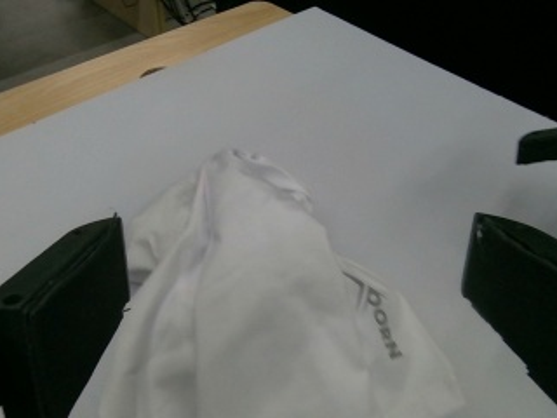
lens-to-cloth @ (261, 295) distance = 17.2 cm
the spot at (47, 307) distance from viewpoint = 6.0 cm
the spot at (204, 23) distance from lens = 51.1 cm
Euclidean the spot at (49, 242)–the cloth @ (261, 295) = 17.3 cm
measured distance the spot at (47, 307) to the spot at (244, 234) = 12.9 cm
